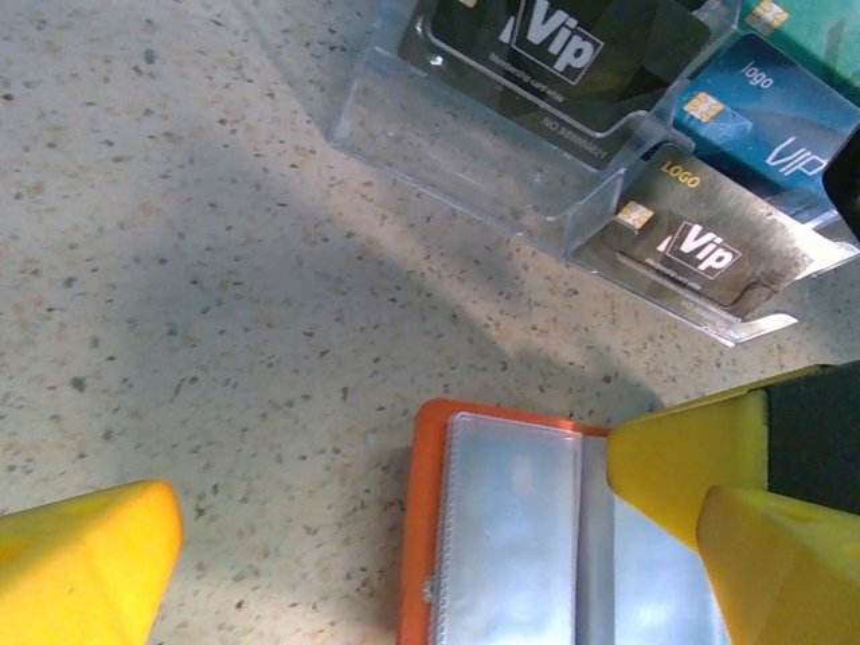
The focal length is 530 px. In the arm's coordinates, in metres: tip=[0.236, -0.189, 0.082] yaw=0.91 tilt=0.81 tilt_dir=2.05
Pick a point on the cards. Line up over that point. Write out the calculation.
Cards: at (692, 247)
Going straight down, the gripper lands at: (340, 488)
Offset right in the picture ≈ 0.127 m
Offset up in the picture ≈ 0.089 m
Picture right, in the arm's axes = (cos(yaw), sin(yaw)) = (cos(0.91), sin(0.91)) = (0.614, 0.790)
Picture up, in the arm's axes = (-sin(yaw), cos(yaw)) = (-0.790, 0.614)
Move = offset right * picture right + offset up * picture up = 0.127 * (0.614, 0.790) + 0.089 * (-0.790, 0.614) = (0.008, 0.155) m
Target = tip + move = (0.236, -0.189) + (0.008, 0.155) = (0.244, -0.034) m
Length of the move = sqrt(0.008^2 + 0.155^2) = 0.155 m
Lined up already (within 0.02 m)? 0.155 >= 0.02, so no
